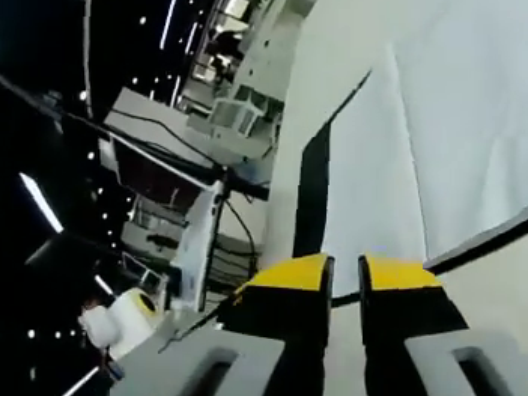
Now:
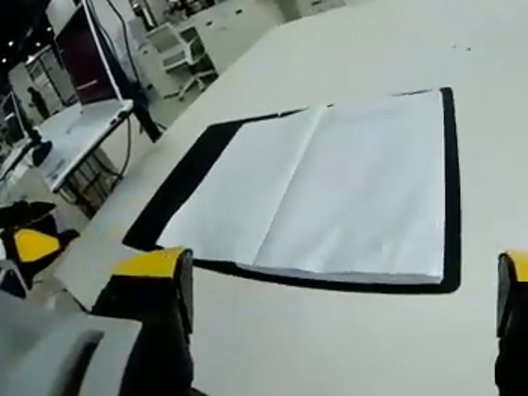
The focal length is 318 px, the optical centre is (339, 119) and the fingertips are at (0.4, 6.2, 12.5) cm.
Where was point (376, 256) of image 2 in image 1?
out of view
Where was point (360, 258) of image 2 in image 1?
out of view
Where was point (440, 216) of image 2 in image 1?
out of view
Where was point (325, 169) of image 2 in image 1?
[435, 101]
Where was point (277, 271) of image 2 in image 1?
[463, 248]
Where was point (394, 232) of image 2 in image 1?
out of view
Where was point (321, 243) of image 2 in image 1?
[486, 185]
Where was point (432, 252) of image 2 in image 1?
out of view
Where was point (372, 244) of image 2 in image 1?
out of view
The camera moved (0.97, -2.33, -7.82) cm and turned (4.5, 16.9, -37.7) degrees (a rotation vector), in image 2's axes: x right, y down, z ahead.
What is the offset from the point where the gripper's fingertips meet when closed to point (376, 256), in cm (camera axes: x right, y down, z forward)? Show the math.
In image 1: out of view, so can't triangulate
Estimated depth ≈ 25.9 cm
Right of the camera ≈ 3.3 cm
Down from the camera ≈ 12.0 cm
Offset = (right, down, depth) − fingertips = (3.3, 12.0, 25.9) − (0.4, 6.2, 12.5) = (2.9, 5.8, 13.4) cm
Is that point where the fingertips would close? no
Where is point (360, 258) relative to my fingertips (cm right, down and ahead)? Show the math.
In image 1: out of view, so can't triangulate
Estimated depth ≈ 26.2 cm
Right of the camera ≈ 1.9 cm
Down from the camera ≈ 12.3 cm
Offset = (right, down, depth) − fingertips = (1.9, 12.3, 26.2) − (0.4, 6.2, 12.5) = (1.5, 6.1, 13.7) cm
Is that point where the fingertips would close? no
